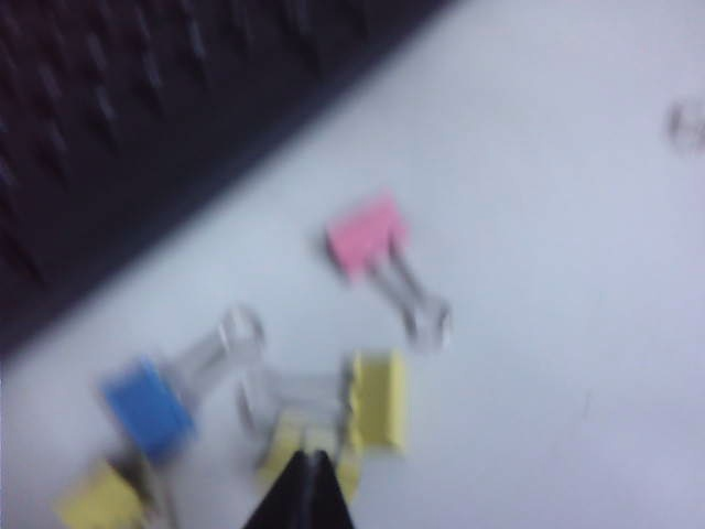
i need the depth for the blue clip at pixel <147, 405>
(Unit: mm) 147
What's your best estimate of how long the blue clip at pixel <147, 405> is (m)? 0.027
